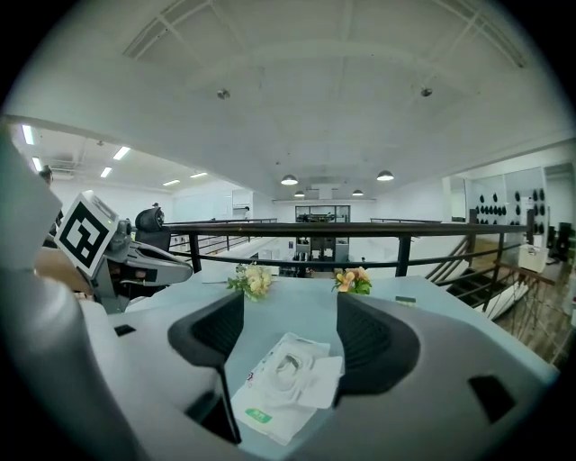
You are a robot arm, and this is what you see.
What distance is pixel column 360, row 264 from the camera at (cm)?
70.3 cm.
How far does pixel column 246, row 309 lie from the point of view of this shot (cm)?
38.4 cm.
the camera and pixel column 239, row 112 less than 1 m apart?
No.
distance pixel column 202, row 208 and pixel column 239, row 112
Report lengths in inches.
162.9 in.
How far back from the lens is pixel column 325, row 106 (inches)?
88.5 in.
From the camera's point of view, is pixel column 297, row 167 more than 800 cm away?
No.
